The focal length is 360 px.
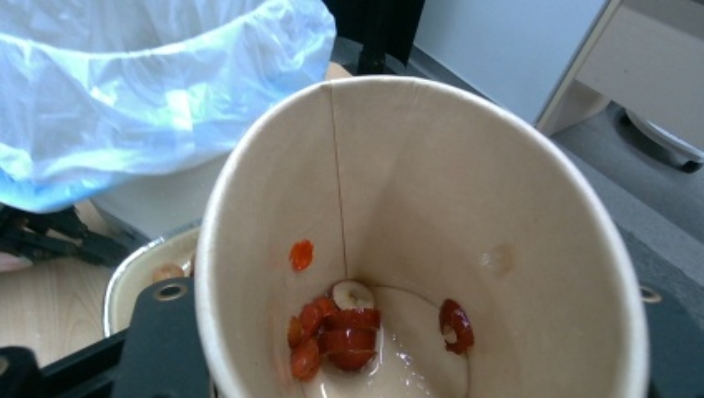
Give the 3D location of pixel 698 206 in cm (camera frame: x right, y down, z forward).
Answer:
(135.0, 2.6, 139.0)

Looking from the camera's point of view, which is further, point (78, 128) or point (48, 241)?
point (48, 241)

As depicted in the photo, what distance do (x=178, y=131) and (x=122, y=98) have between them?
0.032m

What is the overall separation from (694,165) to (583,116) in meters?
0.467

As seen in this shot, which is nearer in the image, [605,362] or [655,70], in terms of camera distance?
[605,362]

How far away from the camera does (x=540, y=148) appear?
0.251 ft

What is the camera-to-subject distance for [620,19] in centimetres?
113.5

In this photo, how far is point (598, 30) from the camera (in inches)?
46.65

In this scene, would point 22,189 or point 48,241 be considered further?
point 48,241

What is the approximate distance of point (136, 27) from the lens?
0.342 m

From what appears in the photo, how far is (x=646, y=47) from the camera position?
1.106 metres

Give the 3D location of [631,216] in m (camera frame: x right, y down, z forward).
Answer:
(1.043, 0.061, 1.323)

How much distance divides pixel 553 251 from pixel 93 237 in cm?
38.5

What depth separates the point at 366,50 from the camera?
5.383ft

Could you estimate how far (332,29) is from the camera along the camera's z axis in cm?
29.5

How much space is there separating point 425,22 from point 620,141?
1.055m

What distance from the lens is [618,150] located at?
1.579 meters
